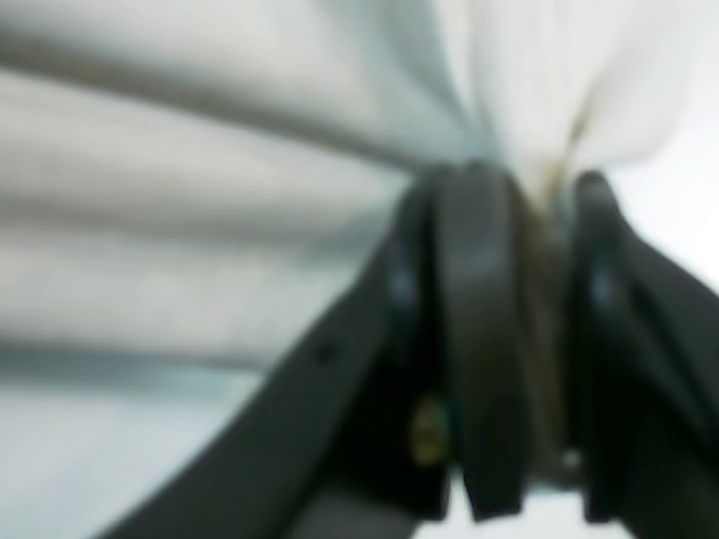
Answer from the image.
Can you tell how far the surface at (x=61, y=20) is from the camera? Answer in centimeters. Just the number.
13.5

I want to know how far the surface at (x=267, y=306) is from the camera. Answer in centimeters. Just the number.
15.1

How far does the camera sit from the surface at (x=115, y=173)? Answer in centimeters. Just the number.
14.3

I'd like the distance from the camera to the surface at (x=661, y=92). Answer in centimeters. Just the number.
15.4

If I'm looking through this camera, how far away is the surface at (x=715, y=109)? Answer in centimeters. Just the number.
15.8

